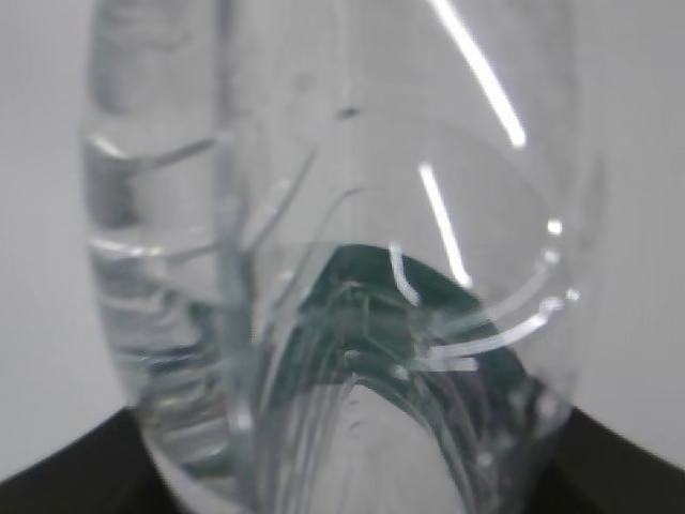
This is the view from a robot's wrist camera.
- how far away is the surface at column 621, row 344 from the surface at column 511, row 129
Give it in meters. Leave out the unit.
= 0.152
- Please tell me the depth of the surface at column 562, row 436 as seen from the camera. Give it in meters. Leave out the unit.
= 0.077
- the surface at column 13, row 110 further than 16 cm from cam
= Yes.
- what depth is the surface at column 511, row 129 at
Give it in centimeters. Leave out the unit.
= 35.6
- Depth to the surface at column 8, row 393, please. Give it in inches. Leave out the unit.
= 15.1
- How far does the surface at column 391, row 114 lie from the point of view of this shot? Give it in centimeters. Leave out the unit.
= 35.9
